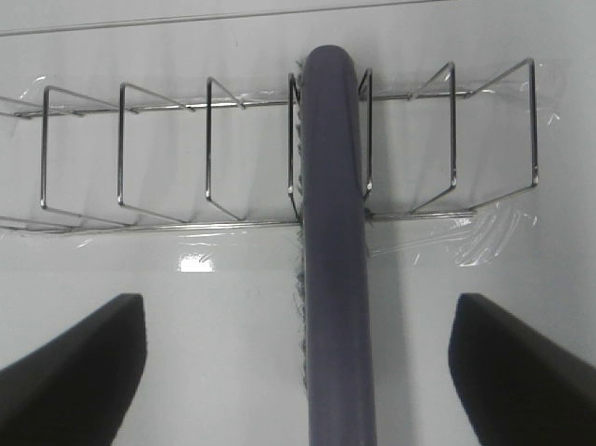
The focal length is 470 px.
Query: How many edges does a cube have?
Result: A cube has twelve edges.
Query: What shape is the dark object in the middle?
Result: It is long and narrow with a rounded end.
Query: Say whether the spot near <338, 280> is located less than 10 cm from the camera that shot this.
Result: No.
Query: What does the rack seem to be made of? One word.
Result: Metal
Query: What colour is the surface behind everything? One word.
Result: White
